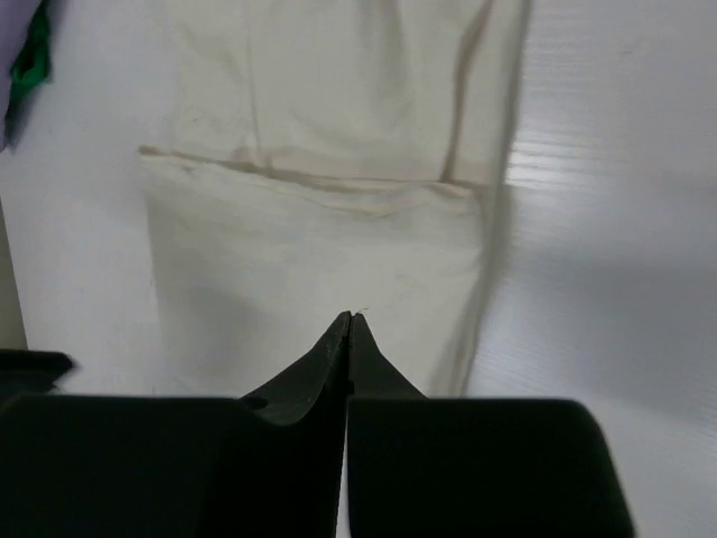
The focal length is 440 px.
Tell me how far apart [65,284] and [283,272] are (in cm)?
35.5

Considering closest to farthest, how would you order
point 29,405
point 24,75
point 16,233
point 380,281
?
1. point 29,405
2. point 380,281
3. point 24,75
4. point 16,233

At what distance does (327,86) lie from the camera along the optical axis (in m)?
0.255

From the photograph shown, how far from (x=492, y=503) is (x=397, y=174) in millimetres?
226

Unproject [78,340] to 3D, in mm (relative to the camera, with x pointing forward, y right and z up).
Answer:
(523, -348, -89)

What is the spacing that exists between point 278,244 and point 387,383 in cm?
23.1

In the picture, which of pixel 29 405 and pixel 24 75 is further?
pixel 24 75

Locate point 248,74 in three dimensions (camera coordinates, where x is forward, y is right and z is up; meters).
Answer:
(0.285, -0.079, 0.125)

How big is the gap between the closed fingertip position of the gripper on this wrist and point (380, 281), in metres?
0.120

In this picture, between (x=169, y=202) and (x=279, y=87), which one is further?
(x=169, y=202)

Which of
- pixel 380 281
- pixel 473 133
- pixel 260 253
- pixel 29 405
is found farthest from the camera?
pixel 260 253

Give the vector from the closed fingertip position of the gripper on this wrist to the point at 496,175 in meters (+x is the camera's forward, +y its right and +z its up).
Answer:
(0.068, 0.069, 0.064)

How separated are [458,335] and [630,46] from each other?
0.516 feet

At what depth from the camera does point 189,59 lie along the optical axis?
31.0cm

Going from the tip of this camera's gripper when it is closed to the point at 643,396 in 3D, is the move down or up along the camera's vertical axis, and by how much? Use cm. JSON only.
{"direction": "down", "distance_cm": 4.2}

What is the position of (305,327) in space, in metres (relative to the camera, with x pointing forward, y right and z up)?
(0.311, -0.045, -0.044)

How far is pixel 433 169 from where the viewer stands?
0.765 feet

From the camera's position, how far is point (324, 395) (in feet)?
0.264

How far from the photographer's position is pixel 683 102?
0.564 feet

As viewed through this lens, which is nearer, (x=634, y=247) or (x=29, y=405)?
(x=29, y=405)

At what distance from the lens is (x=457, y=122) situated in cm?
22.1

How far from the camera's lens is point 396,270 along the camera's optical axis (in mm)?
260

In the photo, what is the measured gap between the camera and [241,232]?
0.324 m

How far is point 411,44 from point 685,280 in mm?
169

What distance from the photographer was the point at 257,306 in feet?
1.091

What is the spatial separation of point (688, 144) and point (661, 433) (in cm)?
13.1

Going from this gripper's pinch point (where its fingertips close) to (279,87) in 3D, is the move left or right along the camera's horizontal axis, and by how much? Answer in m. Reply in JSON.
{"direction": "left", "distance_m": 0.050}
